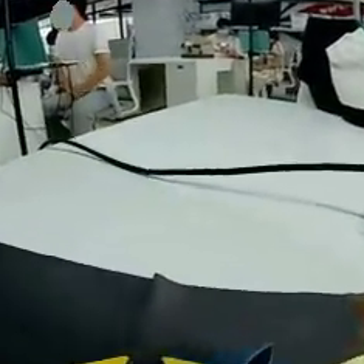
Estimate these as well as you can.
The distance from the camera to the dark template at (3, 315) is 16 cm.
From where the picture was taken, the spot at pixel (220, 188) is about 33 cm away.
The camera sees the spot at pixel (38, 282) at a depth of 19 cm.
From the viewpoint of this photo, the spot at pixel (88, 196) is 32 cm away.
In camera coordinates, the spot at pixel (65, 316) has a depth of 17 cm.
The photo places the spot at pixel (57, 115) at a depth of 207 cm.
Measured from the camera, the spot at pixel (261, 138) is 50 cm away.
